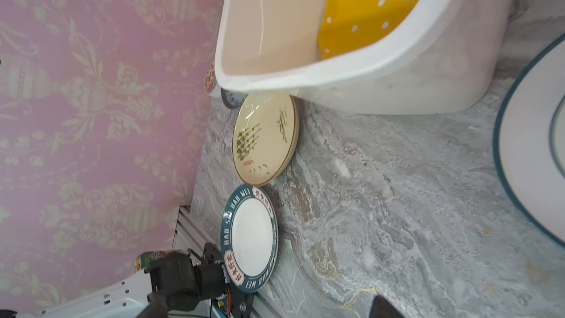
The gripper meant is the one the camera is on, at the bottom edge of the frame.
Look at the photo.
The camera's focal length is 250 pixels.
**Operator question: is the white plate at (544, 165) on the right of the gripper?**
Yes

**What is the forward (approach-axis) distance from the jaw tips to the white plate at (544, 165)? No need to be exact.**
About 11 centimeters

